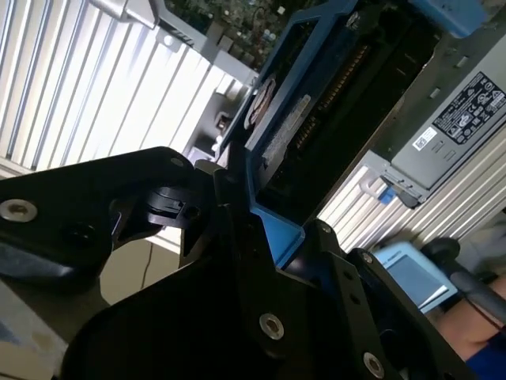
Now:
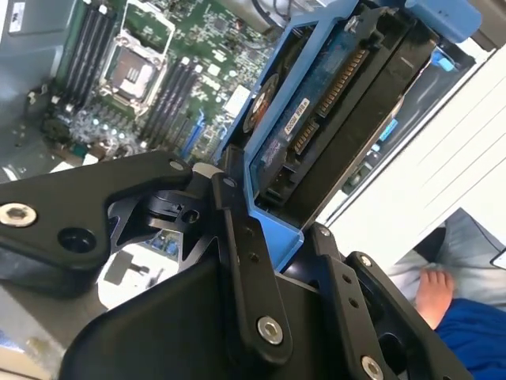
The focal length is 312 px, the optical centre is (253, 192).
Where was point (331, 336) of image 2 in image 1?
on the gripper
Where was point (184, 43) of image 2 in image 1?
out of view
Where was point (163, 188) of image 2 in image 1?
on the gripper
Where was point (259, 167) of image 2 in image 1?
moved
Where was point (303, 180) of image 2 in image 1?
moved
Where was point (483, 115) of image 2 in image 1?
out of view
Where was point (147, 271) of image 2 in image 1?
hidden
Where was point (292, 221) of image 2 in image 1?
moved
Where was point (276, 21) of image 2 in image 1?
out of view
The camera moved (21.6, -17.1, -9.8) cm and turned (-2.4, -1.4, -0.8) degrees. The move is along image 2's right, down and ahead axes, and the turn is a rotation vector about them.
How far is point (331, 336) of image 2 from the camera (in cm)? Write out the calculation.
In image 1: it moves with the camera, so can't triangulate
Estimated depth ≈ 7.5 cm
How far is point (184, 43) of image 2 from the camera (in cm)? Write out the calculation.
In image 1: out of view, so can't triangulate
Estimated depth ≈ 42.1 cm
